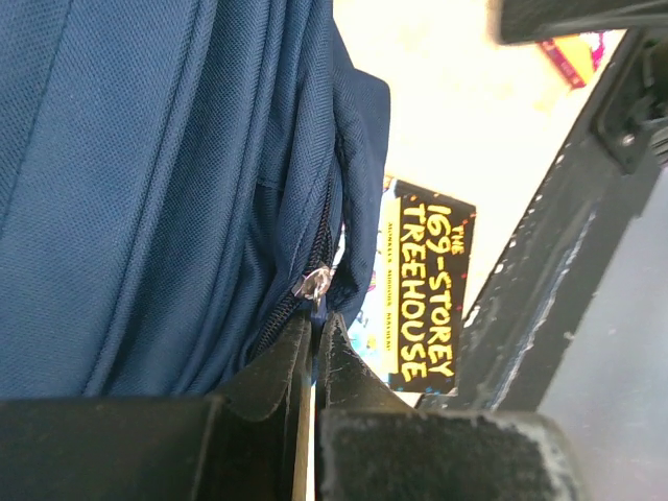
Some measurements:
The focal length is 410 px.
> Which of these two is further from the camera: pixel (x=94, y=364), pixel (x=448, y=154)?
Pixel (x=448, y=154)
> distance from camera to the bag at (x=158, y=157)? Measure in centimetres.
11.6 centimeters
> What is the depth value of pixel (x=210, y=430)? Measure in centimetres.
4.2 centimeters
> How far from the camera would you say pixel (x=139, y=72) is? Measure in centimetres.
11.5 centimeters
